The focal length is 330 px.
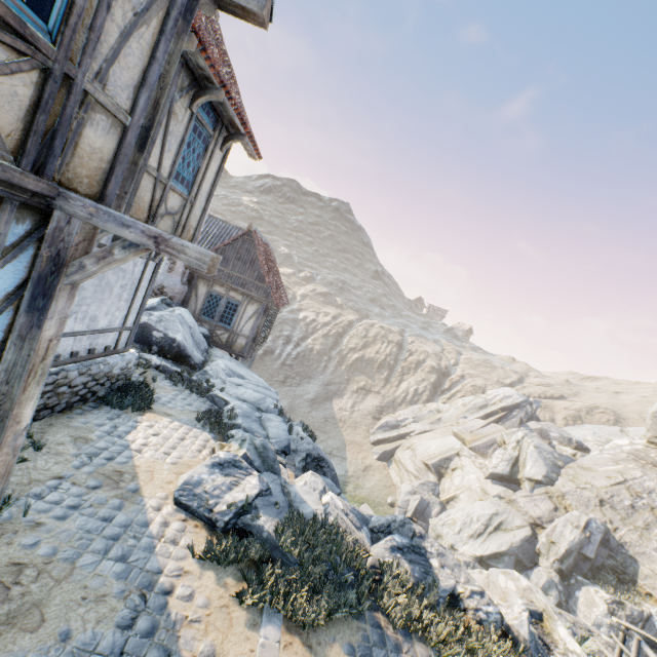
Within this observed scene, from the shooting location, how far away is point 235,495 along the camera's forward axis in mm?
5727

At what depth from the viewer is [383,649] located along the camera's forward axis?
4547mm

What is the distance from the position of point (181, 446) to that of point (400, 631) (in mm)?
5250

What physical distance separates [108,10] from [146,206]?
3.61 metres

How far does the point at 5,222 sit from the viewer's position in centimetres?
284

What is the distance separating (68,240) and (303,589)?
5.23 metres

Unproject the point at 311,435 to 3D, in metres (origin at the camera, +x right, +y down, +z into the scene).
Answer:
(-0.52, 3.27, 10.02)

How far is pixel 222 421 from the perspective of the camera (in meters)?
8.77

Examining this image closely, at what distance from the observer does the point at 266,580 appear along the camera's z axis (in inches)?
180

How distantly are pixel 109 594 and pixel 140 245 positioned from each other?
13.2ft

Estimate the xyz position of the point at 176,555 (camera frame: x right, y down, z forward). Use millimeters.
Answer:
(-2152, 3209, 4637)

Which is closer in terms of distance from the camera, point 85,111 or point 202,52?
point 85,111

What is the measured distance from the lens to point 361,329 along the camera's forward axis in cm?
5562

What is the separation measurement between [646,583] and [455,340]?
62.2 meters

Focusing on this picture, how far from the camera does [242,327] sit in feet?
52.9

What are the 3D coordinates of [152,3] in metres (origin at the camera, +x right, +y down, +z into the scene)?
(-1.68, -3.09, 3.13)

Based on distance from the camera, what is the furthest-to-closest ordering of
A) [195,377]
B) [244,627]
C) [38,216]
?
[195,377]
[244,627]
[38,216]

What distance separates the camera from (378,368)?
47.3 meters

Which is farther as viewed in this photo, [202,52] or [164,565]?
[202,52]

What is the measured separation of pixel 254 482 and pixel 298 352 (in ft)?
125

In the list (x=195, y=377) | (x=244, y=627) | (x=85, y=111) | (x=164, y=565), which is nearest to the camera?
(x=85, y=111)

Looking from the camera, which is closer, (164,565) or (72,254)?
(72,254)

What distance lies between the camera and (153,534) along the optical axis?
190 inches
